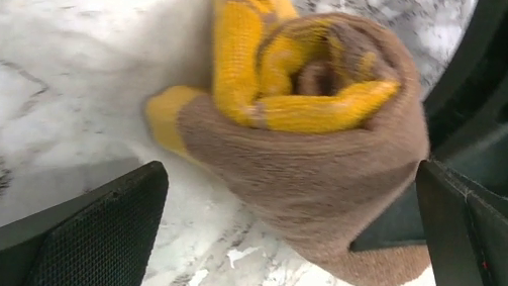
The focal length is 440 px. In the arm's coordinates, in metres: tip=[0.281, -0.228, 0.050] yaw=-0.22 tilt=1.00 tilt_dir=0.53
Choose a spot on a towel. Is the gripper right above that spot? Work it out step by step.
Towel: at (306, 127)
Where the gripper would land: (290, 170)
Error right in the picture ~ -0.013 m, ignoring height (the point only appears right of the landing spot because of the viewpoint)
Error up in the picture ~ 0.022 m
Picture right, in the arm's axes = (cos(yaw), sin(yaw)) = (cos(-0.22), sin(-0.22)) = (0.976, -0.218)
Picture up, in the arm's axes = (-sin(yaw), cos(yaw)) = (0.218, 0.976)
Move = error right * picture right + error up * picture up = -0.013 * (0.976, -0.218) + 0.022 * (0.218, 0.976) = (-0.008, 0.024) m
Target = tip + move = (0.281, -0.228) + (-0.008, 0.024) = (0.273, -0.204) m
Length of the move = sqrt((-0.008)**2 + 0.024**2) = 0.025 m
Lined up (within 0.02 m)? 0.025 >= 0.02, so no
